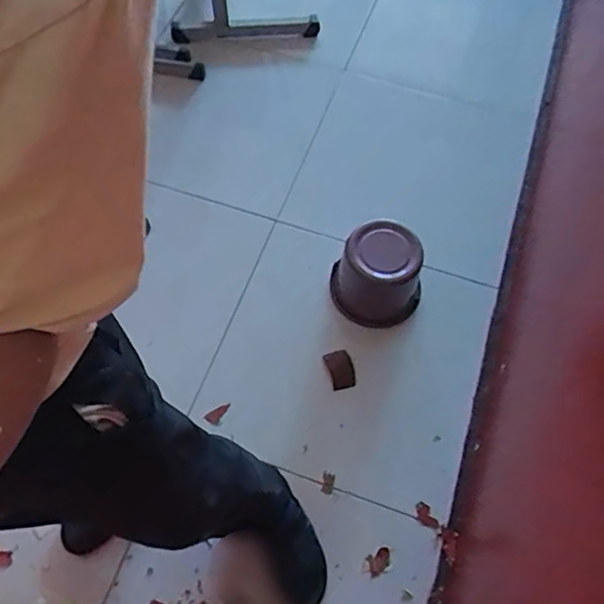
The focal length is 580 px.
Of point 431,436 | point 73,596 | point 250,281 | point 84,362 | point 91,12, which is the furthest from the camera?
point 250,281

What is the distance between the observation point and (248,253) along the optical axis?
160.5cm

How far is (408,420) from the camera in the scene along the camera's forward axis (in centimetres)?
134.8

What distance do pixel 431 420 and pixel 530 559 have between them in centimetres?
34.3

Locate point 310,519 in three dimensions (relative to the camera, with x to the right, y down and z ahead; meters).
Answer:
(0.018, 0.453, 1.212)

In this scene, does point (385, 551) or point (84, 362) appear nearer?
point (84, 362)

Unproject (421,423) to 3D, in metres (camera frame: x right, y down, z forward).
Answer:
(0.276, 0.282, 1.350)

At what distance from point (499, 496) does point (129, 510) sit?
88.1cm

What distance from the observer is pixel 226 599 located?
1128mm

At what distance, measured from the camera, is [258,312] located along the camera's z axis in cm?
154.4

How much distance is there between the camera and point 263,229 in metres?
1.594

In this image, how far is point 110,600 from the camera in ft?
3.768

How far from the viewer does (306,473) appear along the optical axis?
4.185ft

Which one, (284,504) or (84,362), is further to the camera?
(284,504)

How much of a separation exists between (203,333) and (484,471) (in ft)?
2.581

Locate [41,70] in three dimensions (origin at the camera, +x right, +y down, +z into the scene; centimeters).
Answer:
(-7.8, -6.9, 17.4)

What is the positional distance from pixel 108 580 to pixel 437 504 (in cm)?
69.2

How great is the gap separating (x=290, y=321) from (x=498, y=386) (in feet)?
1.744

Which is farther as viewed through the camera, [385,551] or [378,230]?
[378,230]

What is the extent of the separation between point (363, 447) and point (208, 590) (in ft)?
1.417

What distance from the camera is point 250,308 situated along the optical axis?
1.564 meters

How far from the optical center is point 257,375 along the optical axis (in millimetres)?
1458

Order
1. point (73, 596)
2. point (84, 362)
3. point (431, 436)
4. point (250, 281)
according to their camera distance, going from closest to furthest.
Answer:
point (84, 362)
point (73, 596)
point (431, 436)
point (250, 281)
